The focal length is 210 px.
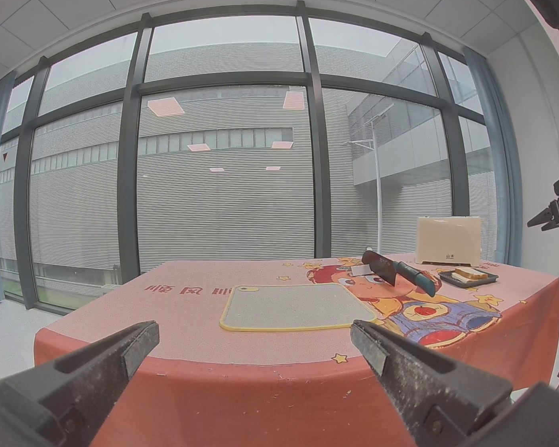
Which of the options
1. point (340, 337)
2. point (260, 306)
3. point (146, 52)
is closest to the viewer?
point (340, 337)

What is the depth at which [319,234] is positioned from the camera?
1518mm

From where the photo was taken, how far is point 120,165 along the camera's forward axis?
1.242 meters

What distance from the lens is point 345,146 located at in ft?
5.117

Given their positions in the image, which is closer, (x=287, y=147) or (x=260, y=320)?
(x=260, y=320)

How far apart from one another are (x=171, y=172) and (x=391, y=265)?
60.50 inches

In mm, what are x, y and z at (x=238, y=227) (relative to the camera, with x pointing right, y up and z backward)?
(-304, -31, -1526)

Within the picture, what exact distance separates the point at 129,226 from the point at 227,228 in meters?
0.764

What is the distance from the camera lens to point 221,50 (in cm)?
141.2

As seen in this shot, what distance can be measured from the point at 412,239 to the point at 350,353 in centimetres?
180.5

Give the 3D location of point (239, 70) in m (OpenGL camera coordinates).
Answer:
(-0.285, 1.251, -1.443)

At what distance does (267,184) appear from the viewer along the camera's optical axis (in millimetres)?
1539

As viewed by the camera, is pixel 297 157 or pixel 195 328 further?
pixel 297 157

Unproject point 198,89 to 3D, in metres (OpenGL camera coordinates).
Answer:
(-0.621, 1.094, -1.413)

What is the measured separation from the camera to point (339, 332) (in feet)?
0.947

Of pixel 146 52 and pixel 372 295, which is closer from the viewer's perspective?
pixel 372 295

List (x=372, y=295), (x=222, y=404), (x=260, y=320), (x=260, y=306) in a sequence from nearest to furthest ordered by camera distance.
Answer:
1. (x=222, y=404)
2. (x=260, y=320)
3. (x=260, y=306)
4. (x=372, y=295)

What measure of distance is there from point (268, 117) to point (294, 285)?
139.1 centimetres

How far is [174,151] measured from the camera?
1.431 meters

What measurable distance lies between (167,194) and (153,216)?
0.214m

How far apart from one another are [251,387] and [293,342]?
9.2 centimetres

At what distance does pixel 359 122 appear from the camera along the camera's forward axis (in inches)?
61.79

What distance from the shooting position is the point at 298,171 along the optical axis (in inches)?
61.48
